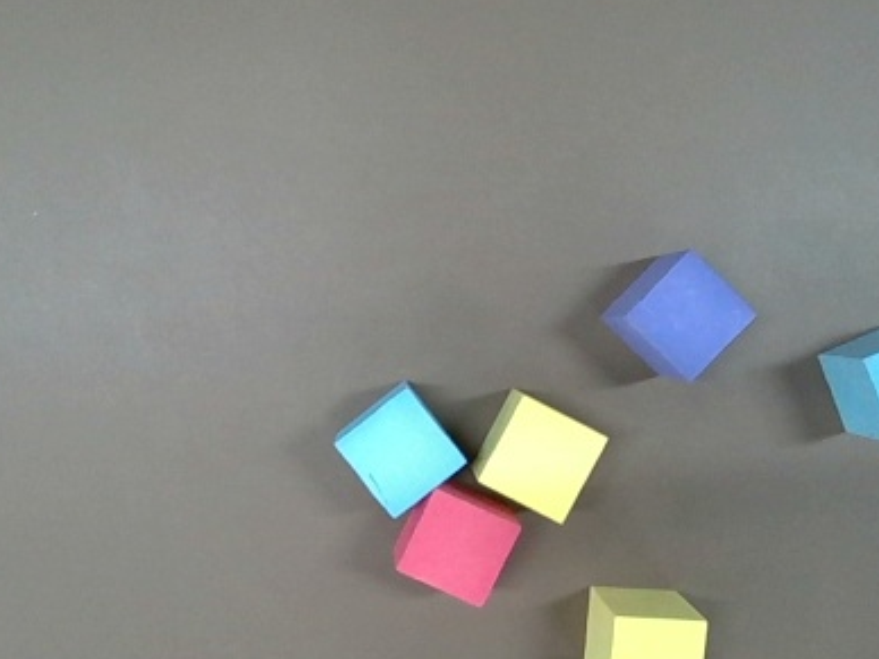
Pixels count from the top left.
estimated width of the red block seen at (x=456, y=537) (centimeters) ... 7
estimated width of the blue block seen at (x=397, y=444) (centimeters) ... 6
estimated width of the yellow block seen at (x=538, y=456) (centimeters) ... 7
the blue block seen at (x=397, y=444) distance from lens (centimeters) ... 56
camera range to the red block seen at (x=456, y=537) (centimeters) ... 56
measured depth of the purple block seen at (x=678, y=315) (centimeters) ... 55
